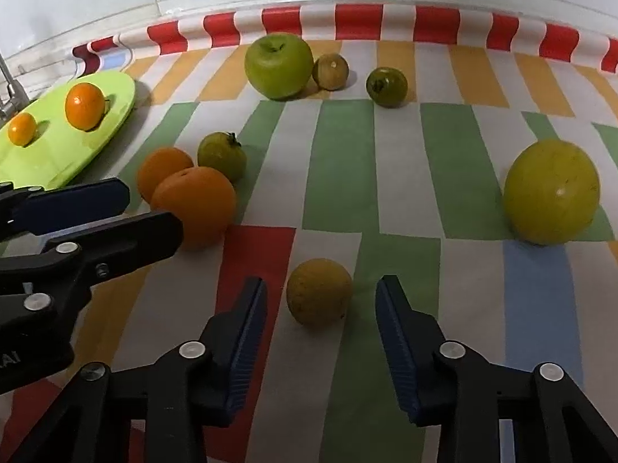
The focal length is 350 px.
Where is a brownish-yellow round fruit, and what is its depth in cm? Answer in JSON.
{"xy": [320, 285], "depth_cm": 12.4}
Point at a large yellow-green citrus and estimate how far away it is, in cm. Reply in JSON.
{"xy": [551, 194], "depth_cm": 12.3}
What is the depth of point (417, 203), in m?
0.17
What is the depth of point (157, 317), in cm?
13.8
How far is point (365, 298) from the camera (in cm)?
14.0
